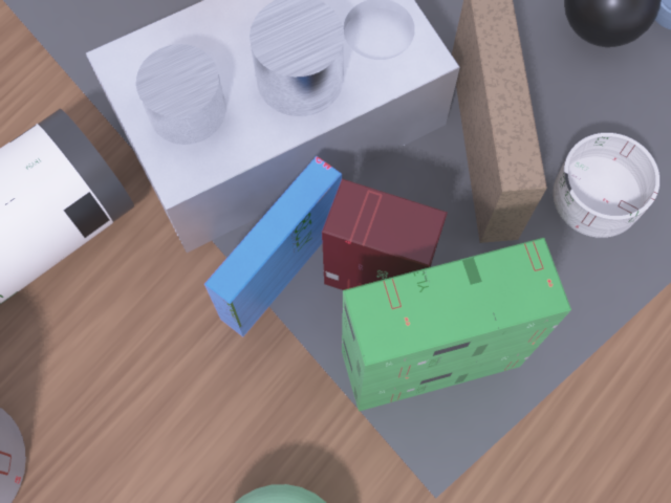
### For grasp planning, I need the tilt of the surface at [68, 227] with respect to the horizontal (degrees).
67

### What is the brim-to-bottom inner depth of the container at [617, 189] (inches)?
1.0

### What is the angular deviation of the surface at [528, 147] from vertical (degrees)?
90

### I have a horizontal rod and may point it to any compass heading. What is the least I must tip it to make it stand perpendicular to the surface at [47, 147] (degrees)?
84

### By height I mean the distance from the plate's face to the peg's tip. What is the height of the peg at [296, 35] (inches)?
1.6

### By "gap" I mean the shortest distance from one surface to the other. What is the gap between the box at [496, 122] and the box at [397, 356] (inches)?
1.6

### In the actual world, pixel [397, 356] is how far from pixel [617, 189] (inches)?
8.7

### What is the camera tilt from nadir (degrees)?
20

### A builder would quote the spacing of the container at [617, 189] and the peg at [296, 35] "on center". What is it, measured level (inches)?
7.1

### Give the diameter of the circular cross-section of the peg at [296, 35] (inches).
1.9

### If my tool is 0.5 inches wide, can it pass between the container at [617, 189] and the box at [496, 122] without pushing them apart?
Yes

